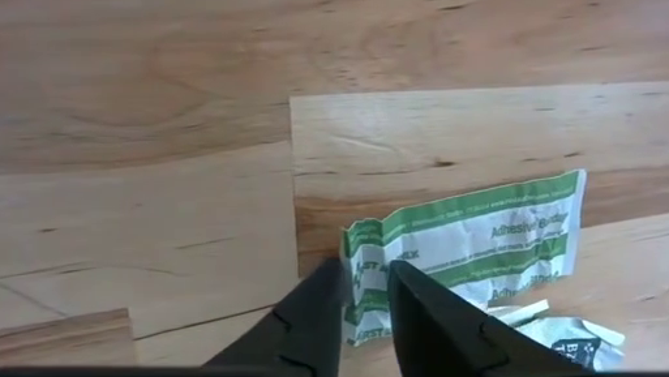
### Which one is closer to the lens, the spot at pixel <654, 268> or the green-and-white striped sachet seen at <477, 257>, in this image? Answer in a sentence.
Comparing the spot at pixel <654, 268> with the green-and-white striped sachet seen at <477, 257>, the nearer to the camera is the green-and-white striped sachet seen at <477, 257>.

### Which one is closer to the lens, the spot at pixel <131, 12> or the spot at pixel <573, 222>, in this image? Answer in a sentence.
Comparing the spot at pixel <131, 12> with the spot at pixel <573, 222>, the nearer to the camera is the spot at pixel <131, 12>.

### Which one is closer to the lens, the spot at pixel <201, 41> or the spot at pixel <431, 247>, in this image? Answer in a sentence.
Comparing the spot at pixel <201, 41> with the spot at pixel <431, 247>, the nearer to the camera is the spot at pixel <201, 41>.

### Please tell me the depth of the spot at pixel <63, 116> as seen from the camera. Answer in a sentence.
Relative to the camera, the spot at pixel <63, 116> sits at a depth of 7.4 centimeters.

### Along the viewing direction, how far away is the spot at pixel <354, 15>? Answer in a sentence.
The spot at pixel <354, 15> has a depth from the camera of 8.5 centimeters.

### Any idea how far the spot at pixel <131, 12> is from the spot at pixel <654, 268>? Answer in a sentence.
The spot at pixel <131, 12> and the spot at pixel <654, 268> are 15.3 centimeters apart.

